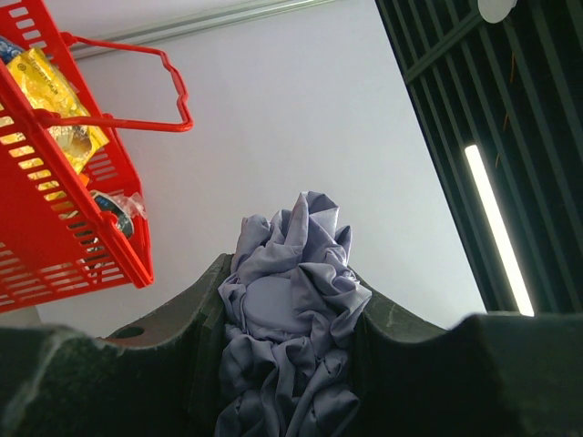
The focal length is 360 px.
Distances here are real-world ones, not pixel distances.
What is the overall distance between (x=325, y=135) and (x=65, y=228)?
0.561 m

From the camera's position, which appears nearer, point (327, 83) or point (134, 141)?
point (134, 141)

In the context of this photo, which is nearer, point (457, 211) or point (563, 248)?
point (563, 248)

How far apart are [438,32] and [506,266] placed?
5.927ft

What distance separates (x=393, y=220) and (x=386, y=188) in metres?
0.079

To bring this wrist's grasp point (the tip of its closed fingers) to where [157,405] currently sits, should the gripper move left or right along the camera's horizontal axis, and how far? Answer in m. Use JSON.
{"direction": "left", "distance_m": 0.019}

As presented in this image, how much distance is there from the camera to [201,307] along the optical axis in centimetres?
9.0

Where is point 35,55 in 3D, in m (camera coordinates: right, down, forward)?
(-0.335, -0.216, 0.462)

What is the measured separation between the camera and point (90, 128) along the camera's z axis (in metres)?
0.564

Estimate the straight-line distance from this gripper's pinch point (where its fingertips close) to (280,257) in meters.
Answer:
0.046

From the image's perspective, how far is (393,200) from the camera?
0.840 m

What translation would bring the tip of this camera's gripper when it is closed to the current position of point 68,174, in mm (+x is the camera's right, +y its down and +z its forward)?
(-249, -70, 250)

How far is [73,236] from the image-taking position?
46.3 cm

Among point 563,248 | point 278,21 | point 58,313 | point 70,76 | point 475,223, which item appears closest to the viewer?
point 70,76

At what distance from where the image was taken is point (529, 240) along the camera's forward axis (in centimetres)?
238.8

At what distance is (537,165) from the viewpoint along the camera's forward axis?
7.510 feet

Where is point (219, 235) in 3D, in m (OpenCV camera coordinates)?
(-0.157, 0.032, 0.766)

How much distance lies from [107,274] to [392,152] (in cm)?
65.1

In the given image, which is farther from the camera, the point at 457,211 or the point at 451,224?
the point at 457,211

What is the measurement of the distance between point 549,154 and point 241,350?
2.678m

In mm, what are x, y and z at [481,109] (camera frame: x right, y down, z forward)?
(1408, -826, 2642)

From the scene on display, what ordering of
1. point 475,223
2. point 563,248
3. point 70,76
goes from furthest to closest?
point 475,223, point 563,248, point 70,76

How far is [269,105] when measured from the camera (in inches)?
31.68

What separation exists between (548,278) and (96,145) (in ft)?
8.896

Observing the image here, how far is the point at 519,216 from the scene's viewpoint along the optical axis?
2462mm

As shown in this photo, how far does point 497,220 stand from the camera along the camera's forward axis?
2548 millimetres

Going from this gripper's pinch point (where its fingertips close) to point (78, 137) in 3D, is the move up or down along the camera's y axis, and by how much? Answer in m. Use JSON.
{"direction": "up", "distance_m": 0.147}
